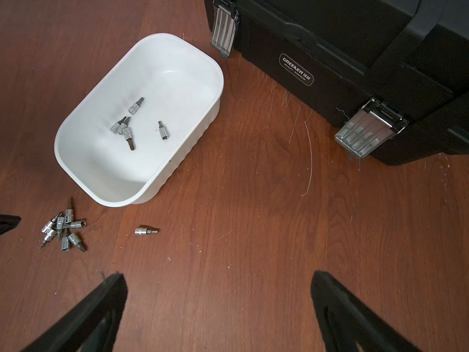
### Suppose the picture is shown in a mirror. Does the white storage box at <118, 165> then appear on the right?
yes

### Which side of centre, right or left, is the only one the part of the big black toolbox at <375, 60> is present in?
right

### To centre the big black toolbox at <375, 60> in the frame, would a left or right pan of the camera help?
right

